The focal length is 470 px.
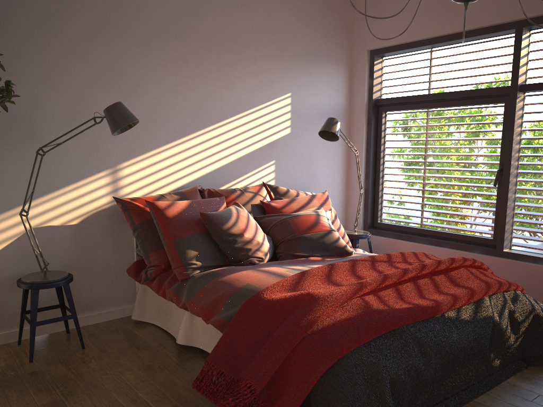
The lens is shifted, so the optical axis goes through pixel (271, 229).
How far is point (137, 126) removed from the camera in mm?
3618

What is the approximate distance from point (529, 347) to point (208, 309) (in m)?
2.01

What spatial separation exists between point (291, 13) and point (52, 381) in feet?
12.1

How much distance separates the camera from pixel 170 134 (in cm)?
380

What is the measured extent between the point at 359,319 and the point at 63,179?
2.31 metres

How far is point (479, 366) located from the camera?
264 cm

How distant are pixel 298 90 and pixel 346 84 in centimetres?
70

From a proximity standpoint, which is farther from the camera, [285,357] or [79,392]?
[79,392]

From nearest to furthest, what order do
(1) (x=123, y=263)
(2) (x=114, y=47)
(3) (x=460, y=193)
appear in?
1. (2) (x=114, y=47)
2. (1) (x=123, y=263)
3. (3) (x=460, y=193)

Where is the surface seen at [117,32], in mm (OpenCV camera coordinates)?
(-1122, -1438, 3430)

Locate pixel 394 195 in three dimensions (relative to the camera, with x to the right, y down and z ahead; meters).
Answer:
(1.31, -0.36, 4.99)

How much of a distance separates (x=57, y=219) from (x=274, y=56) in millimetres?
2417

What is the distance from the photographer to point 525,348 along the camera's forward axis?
116 inches

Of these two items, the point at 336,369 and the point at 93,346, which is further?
the point at 93,346

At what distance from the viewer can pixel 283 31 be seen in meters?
4.39

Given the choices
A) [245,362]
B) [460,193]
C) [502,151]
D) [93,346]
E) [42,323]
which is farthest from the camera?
[460,193]

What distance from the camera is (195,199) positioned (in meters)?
3.71

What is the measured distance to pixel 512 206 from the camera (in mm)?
4038

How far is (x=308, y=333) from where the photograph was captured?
2196 millimetres

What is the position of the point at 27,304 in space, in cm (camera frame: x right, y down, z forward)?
(-170, 53, 328)

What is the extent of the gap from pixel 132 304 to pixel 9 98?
1884 mm

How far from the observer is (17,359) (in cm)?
297

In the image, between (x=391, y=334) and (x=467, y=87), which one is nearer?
(x=391, y=334)
